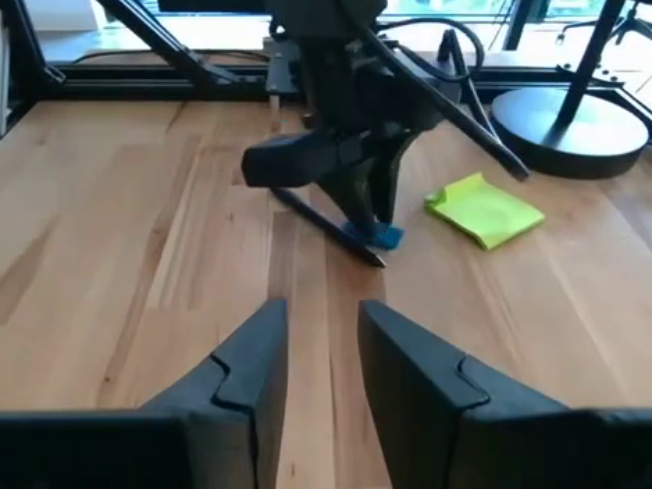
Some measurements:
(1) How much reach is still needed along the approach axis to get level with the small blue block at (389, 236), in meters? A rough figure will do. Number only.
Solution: 0.25
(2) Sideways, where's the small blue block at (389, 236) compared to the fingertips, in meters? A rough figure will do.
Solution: right 0.07
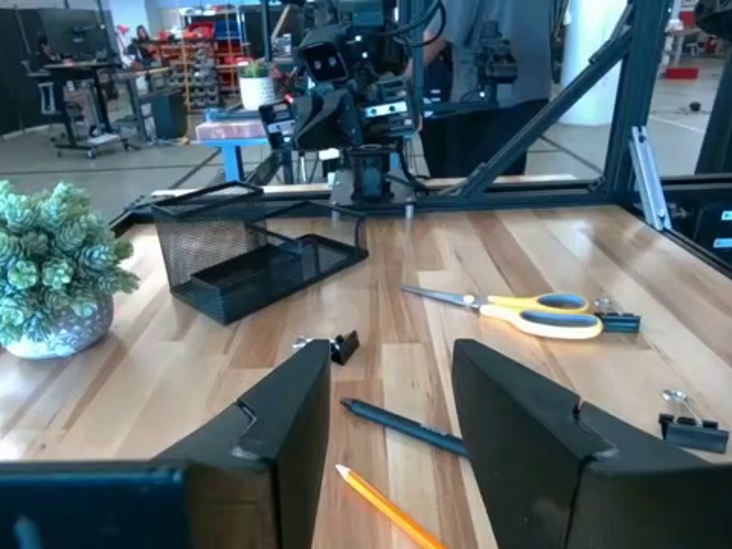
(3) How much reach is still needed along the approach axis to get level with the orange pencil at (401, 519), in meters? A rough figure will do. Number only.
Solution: 0.11
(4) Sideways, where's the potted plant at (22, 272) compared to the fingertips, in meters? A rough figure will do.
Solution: left 0.25
